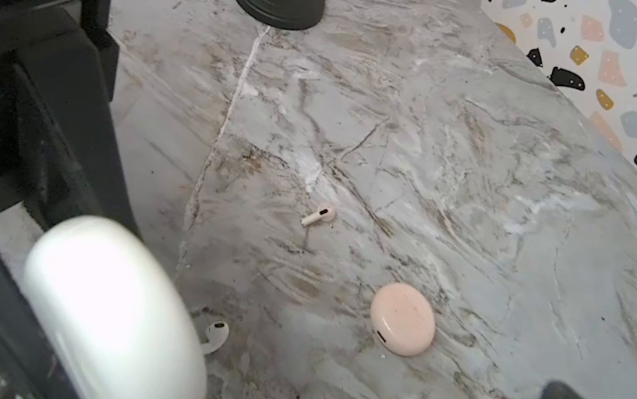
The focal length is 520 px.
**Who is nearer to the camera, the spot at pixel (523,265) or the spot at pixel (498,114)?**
spot at pixel (523,265)

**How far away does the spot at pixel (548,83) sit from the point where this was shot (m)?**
0.703

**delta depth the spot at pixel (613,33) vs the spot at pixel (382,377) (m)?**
0.261

